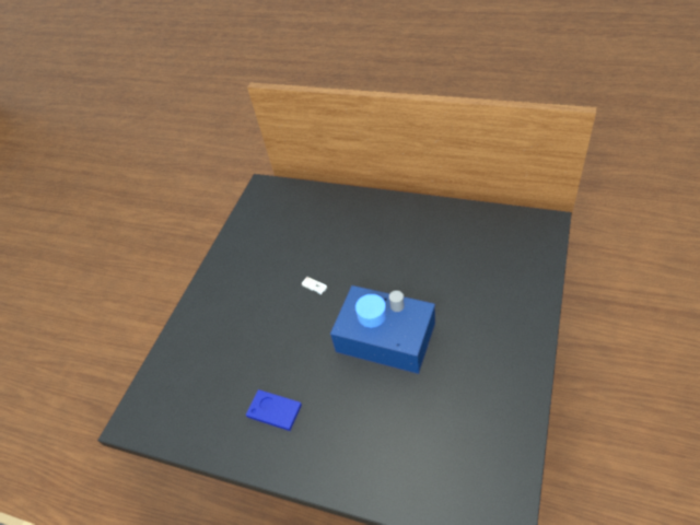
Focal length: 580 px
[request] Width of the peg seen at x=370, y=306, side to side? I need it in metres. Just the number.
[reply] 0.054
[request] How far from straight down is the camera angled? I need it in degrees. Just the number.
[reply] 40
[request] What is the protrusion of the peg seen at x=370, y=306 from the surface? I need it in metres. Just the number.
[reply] 0.029
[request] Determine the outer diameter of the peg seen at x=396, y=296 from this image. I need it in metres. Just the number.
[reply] 0.026
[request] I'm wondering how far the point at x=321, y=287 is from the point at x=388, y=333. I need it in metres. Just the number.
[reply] 0.224
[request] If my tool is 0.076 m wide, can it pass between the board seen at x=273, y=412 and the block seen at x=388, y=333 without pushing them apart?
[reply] yep
